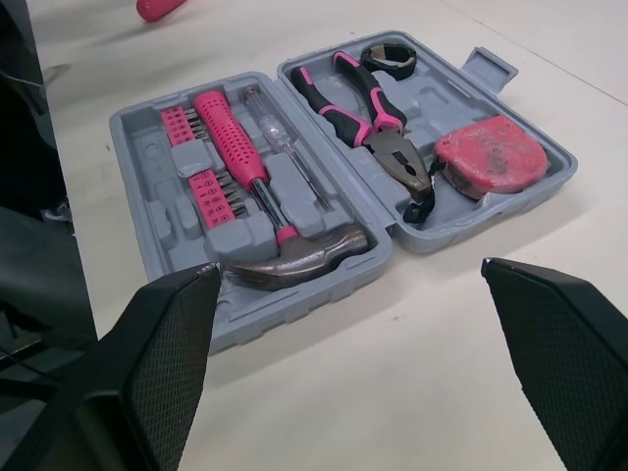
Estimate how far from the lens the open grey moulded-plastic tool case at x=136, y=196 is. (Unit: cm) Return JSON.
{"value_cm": 22.7}
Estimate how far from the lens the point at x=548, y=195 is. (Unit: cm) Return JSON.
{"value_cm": 23.0}
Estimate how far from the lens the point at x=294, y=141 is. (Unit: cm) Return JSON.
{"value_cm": 26.5}
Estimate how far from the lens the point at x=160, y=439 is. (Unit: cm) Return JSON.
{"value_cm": 6.4}
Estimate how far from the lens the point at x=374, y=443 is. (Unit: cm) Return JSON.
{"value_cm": 15.9}
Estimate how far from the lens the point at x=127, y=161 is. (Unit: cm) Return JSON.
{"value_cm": 24.5}
